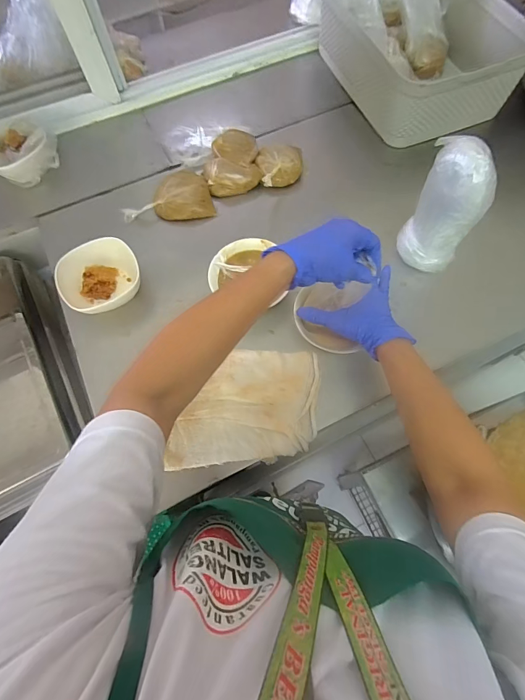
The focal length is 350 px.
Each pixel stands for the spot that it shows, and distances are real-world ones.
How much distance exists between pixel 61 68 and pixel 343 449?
1.42 meters

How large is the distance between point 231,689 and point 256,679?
0.01 m

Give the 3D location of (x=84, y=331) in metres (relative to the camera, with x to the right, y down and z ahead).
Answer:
(-0.301, -0.031, 0.599)

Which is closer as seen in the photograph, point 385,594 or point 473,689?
point 473,689

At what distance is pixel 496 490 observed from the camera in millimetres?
332

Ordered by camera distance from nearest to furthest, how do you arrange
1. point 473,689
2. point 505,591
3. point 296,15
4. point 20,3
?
point 473,689
point 505,591
point 20,3
point 296,15

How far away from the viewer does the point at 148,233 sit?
67.8cm

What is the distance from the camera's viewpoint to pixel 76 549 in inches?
7.75

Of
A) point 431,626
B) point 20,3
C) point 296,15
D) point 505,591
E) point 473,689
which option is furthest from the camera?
point 296,15

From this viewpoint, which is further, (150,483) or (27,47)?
(27,47)

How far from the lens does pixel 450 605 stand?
0.22m

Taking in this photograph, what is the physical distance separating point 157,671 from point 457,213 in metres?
0.58

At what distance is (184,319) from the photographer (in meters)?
0.33

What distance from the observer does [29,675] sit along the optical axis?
0.14 metres

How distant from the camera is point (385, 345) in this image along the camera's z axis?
467mm

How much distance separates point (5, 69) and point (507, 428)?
4.133 ft

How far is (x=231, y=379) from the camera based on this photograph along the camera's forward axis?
1.840 feet

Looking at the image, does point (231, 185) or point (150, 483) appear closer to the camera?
point (150, 483)

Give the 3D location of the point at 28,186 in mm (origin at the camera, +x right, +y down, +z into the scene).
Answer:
(-477, -334, 722)

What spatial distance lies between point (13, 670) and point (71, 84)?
38.53 inches

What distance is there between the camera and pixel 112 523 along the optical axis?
219 millimetres

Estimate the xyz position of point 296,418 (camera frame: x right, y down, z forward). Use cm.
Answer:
(5.3, 10.7, 55.3)

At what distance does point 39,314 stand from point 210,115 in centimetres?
62.0
